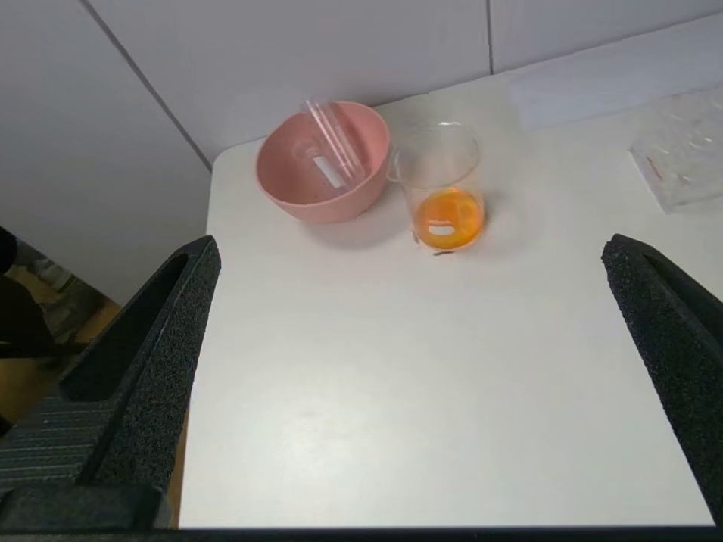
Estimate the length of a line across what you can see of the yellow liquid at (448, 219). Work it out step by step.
True size ≈ 6.7 cm
Edge pixels: (415, 230), (481, 209)
Size in the image = √((481 − 415)² + (230 − 209)²) = 69 px
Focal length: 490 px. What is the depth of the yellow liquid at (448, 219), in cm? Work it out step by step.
Depth = focal length × true size ÷ size in the image = 490 × 6.7 ÷ 69 = 47.6 cm
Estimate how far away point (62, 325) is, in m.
1.509
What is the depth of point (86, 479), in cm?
6.4
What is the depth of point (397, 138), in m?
0.606
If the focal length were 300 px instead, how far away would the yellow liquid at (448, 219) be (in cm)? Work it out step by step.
Depth = focal length × true size ÷ size in the image = 300 × 6.7 ÷ 69 = 29.1 cm
